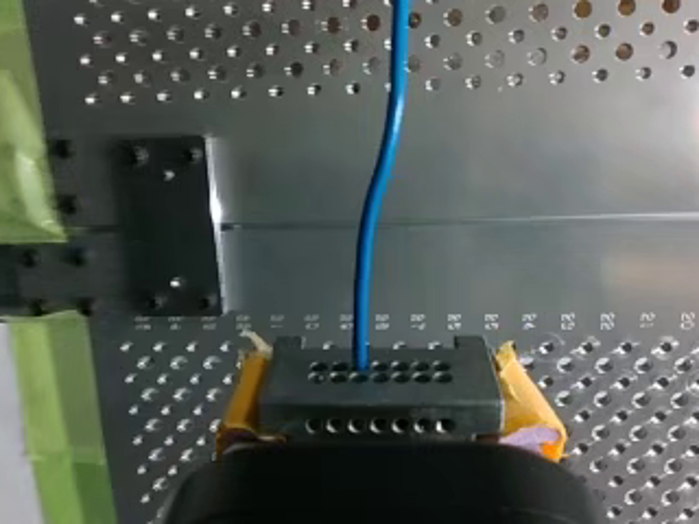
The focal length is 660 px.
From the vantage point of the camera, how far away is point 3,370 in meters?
0.40

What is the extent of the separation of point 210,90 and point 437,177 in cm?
12.6

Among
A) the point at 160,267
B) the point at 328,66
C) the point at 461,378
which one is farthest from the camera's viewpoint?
the point at 160,267

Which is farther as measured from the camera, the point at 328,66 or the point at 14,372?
the point at 14,372

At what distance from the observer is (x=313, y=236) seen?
14.08 inches

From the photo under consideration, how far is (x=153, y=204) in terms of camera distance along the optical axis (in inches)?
14.27

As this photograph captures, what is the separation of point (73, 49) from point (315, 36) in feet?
0.42

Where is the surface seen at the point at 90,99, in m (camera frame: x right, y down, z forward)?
(-0.137, -0.086, 0.357)

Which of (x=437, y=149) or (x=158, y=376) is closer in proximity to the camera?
(x=437, y=149)

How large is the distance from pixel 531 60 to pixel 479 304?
0.416 feet

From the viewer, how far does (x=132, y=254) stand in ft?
1.22

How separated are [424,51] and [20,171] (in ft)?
0.75

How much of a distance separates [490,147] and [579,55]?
59 mm

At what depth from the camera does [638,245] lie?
33.4 centimetres

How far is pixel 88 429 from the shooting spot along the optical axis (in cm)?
40.6

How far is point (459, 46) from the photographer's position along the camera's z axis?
0.32m

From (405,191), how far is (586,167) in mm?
92

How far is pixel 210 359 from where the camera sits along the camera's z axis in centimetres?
38.5

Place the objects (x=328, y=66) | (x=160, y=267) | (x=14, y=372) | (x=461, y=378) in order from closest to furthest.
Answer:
(x=461, y=378) → (x=328, y=66) → (x=160, y=267) → (x=14, y=372)

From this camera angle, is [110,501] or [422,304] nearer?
[422,304]

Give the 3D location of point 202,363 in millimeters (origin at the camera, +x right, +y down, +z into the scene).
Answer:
(-86, 59, 385)

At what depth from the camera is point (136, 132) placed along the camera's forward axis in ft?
1.17

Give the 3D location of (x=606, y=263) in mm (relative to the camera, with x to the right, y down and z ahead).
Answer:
(133, 1, 338)
